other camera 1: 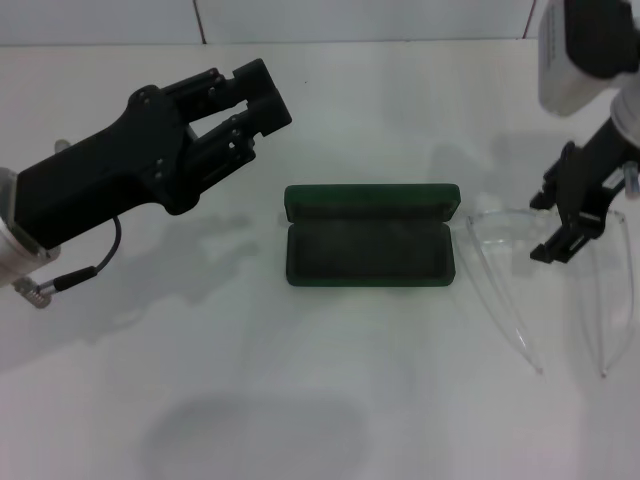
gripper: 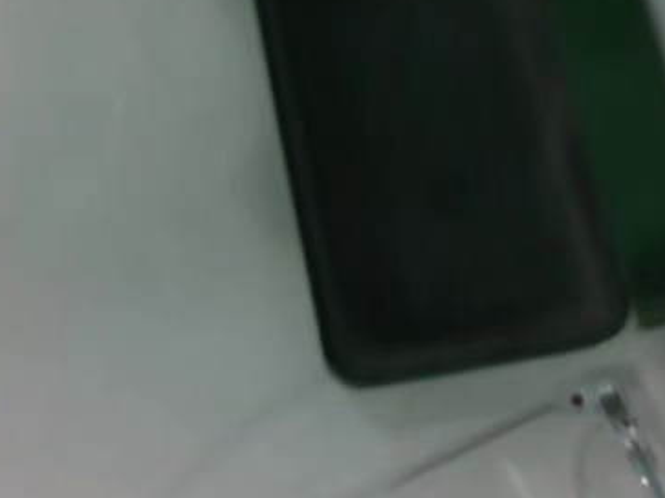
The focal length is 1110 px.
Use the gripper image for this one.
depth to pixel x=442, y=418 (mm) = 258
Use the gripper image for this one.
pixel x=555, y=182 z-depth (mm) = 269
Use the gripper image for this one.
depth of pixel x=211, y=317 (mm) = 261
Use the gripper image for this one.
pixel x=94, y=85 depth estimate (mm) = 272
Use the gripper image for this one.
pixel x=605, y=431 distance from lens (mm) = 259
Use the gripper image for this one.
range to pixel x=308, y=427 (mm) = 256
